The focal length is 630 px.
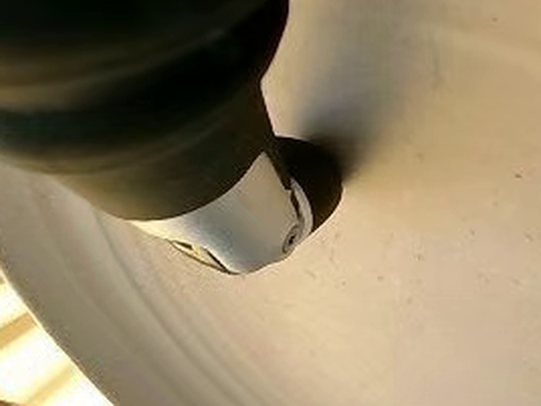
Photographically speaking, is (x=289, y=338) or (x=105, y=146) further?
(x=289, y=338)

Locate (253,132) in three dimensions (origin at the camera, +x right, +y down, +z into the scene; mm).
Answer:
(-2, -9, 83)

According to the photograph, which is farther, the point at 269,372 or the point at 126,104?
the point at 269,372

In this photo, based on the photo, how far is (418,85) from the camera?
0.10 m

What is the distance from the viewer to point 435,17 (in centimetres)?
8.7

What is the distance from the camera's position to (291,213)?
0.363ft

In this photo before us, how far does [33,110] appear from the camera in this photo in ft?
0.22

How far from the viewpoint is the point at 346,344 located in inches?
6.42

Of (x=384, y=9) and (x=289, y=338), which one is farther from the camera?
(x=289, y=338)

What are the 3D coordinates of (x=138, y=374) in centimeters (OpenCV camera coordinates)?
(-3.4, 4.5, 17.3)

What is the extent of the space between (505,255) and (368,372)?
0.221 feet

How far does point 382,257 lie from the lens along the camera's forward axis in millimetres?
131

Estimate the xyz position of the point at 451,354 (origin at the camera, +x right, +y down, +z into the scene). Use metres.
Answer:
(0.042, 0.035, 0.143)

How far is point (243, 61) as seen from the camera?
0.238 feet

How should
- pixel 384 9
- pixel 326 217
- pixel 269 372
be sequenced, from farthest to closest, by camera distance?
pixel 269 372
pixel 326 217
pixel 384 9

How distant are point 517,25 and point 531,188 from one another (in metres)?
0.03

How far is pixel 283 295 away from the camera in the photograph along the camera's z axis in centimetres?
15.8

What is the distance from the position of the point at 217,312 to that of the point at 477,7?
10.7 cm

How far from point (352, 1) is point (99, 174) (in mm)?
48

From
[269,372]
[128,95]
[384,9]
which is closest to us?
[128,95]

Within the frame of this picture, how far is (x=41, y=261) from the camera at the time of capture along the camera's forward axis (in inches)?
6.07

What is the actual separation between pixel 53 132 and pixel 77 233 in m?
0.08
